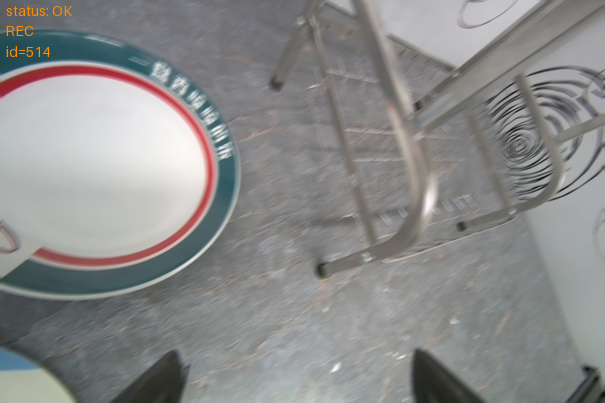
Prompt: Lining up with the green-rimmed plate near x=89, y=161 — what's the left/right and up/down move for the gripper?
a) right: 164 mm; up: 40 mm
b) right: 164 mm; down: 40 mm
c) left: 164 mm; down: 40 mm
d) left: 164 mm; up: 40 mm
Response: d) left: 164 mm; up: 40 mm

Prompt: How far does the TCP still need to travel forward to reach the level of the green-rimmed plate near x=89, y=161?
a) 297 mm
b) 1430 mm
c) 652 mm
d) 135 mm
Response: d) 135 mm

